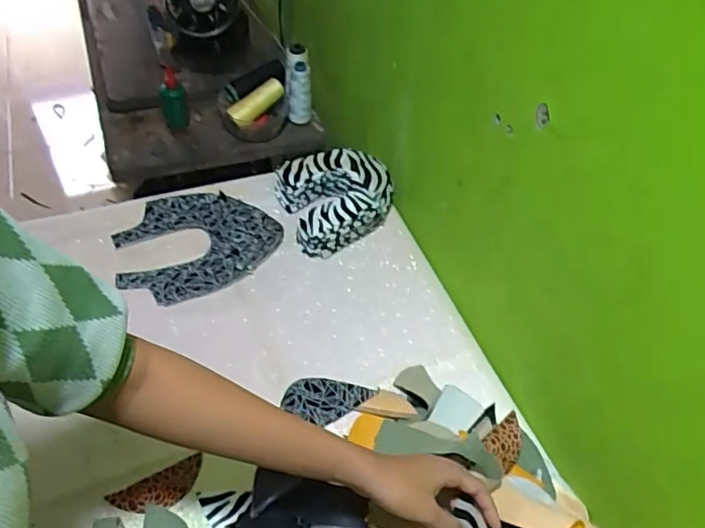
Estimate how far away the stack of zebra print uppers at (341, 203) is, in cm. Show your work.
Edges: (287, 213), (386, 167)
True size ~ 17.3 cm
Size in pixels = sqrt((386 - 287)**2 + (213 - 167)**2) = 109 px
Focal length ~ 560 px
Distance from the camera = focal length * true size / size in pixels = 560 * 17.3 / 109 = 88.9 cm
